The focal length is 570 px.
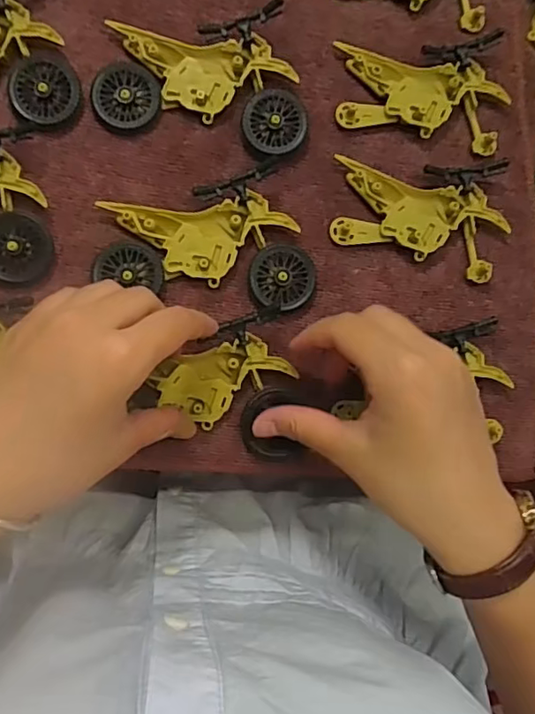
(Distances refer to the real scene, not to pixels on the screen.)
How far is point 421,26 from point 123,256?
22.8 centimetres

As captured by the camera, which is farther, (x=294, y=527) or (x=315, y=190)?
(x=294, y=527)

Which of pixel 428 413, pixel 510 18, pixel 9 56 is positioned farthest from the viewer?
pixel 510 18

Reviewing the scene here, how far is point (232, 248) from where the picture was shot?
0.32m

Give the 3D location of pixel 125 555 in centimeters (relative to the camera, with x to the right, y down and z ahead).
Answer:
(-8.4, 11.7, 33.9)

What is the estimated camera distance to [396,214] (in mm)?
329

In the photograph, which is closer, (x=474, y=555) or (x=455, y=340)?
(x=474, y=555)

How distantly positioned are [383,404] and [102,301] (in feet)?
0.42

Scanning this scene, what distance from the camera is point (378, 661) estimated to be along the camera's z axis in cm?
22.2

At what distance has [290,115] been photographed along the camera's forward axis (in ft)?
1.06

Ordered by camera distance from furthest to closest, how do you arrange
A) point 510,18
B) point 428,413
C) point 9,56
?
point 510,18 → point 9,56 → point 428,413

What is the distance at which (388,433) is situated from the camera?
9.56 inches

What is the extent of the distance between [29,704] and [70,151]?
0.26m

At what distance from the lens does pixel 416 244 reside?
33.0cm

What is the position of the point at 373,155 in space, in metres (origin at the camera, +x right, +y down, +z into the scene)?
(0.062, -0.119, 0.336)

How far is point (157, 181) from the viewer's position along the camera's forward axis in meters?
0.32

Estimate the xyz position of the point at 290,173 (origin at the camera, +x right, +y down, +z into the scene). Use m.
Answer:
(0.013, -0.106, 0.330)

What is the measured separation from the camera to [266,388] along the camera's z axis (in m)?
0.32

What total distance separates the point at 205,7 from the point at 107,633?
33.2 centimetres

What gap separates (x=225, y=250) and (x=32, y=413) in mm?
142

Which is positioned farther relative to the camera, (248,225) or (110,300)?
(248,225)

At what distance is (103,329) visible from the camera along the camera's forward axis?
230mm

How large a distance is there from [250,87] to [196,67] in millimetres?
32
